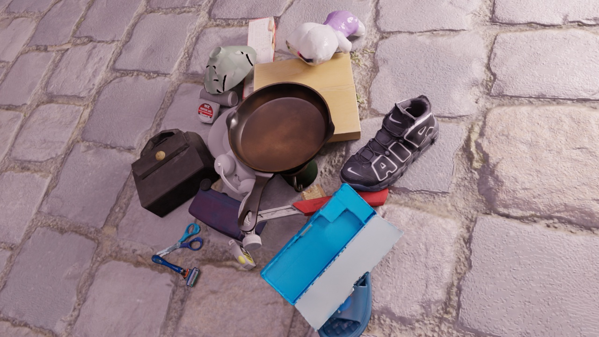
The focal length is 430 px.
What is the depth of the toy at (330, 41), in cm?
107.3
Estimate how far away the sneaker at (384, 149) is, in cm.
87.1
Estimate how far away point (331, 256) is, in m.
0.79
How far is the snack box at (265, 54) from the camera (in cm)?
117.8
